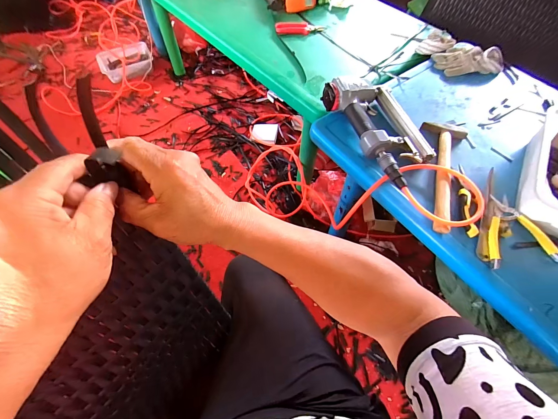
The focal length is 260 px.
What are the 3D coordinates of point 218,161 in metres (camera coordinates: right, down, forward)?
(-0.276, -0.217, 1.200)

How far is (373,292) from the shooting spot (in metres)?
0.237

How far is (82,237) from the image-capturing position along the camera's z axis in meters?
0.154

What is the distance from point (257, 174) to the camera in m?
1.147

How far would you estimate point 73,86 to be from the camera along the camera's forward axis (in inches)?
58.61

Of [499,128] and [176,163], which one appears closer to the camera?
[176,163]

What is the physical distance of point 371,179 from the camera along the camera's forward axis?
53.9 centimetres

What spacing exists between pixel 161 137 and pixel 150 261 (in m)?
1.181

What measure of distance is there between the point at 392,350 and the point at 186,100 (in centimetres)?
152.2

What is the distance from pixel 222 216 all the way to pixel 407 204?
397 millimetres

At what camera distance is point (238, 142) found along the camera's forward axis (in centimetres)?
126.6

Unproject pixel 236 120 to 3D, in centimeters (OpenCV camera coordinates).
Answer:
(-21.8, -45.5, 135.4)

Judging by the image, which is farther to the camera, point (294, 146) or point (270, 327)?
point (294, 146)

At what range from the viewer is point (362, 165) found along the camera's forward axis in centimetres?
55.4

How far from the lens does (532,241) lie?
468 mm

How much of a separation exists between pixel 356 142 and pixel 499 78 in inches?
20.91

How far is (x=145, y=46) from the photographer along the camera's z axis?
63.52 inches

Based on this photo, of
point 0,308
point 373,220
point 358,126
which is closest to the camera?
point 0,308

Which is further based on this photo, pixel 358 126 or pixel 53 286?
pixel 358 126

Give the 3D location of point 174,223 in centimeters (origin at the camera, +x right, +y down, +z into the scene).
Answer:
(-8.1, 1.1, 20.6)

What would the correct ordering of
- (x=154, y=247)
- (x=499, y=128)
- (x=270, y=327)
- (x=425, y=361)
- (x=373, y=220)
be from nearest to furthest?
(x=425, y=361)
(x=154, y=247)
(x=270, y=327)
(x=499, y=128)
(x=373, y=220)

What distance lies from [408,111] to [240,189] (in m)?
0.691
